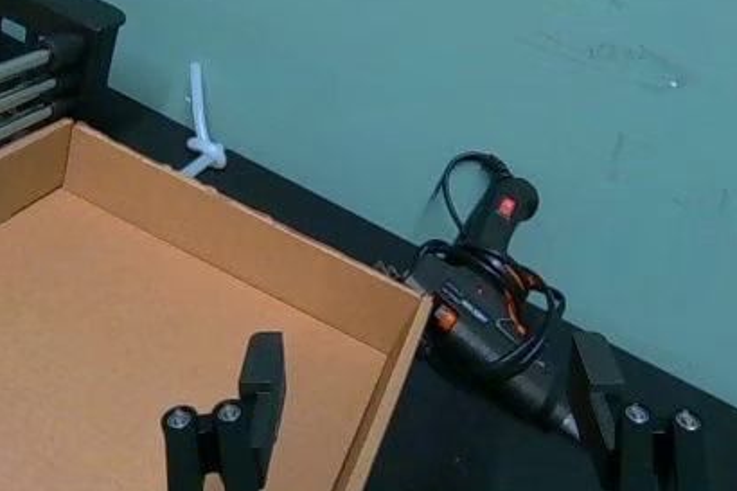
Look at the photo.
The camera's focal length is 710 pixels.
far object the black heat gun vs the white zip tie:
white zip tie
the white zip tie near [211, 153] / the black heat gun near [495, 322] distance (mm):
195
